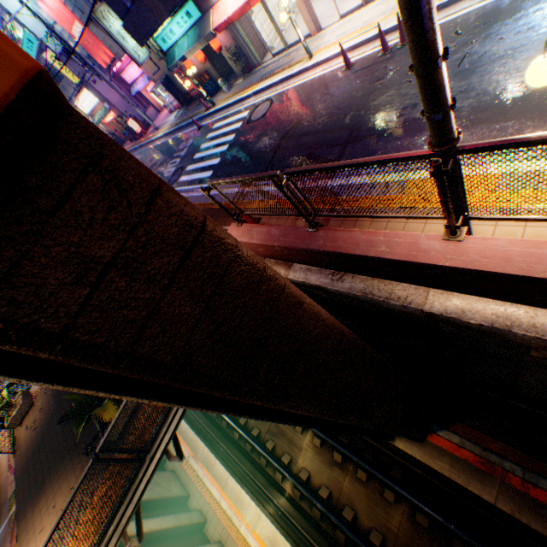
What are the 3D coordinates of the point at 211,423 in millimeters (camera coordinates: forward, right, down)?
(14891, -3374, 8167)

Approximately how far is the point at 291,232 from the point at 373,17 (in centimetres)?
1009

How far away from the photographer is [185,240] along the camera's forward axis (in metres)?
2.06

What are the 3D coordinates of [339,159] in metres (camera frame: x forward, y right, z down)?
(7.63, 1.85, -3.18)

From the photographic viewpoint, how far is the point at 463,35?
7.00m

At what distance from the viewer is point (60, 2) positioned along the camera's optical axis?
1878cm

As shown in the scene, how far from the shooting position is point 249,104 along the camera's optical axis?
45.5ft

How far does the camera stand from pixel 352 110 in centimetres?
835

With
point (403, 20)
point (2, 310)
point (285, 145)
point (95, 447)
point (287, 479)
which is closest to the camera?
point (2, 310)

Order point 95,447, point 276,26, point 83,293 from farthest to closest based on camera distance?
point 276,26, point 95,447, point 83,293

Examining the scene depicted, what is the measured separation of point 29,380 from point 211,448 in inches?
518

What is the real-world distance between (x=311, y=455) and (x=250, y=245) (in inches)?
378

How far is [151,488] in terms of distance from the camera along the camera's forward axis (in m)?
11.4

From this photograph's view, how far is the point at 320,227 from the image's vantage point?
5086mm

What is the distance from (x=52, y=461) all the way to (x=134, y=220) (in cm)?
1078

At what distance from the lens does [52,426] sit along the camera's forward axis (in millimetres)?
9508

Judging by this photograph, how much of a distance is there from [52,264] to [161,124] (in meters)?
27.6

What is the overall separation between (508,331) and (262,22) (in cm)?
1833

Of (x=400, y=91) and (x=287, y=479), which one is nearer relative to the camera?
(x=400, y=91)

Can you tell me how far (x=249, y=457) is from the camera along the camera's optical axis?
42.4ft

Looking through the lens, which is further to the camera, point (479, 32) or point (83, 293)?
point (479, 32)

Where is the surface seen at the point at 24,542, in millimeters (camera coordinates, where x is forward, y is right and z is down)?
(7371, -6715, 7244)

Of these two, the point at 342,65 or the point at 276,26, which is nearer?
the point at 342,65
